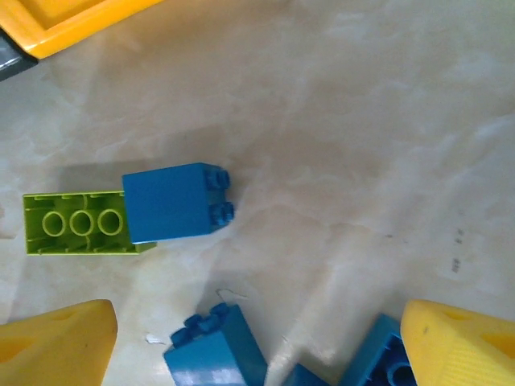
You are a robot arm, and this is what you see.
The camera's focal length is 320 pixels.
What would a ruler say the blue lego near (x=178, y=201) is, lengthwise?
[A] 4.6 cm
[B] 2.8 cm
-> A
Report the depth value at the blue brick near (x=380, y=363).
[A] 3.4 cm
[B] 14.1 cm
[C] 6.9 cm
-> B
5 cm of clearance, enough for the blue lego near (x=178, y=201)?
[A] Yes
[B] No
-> A
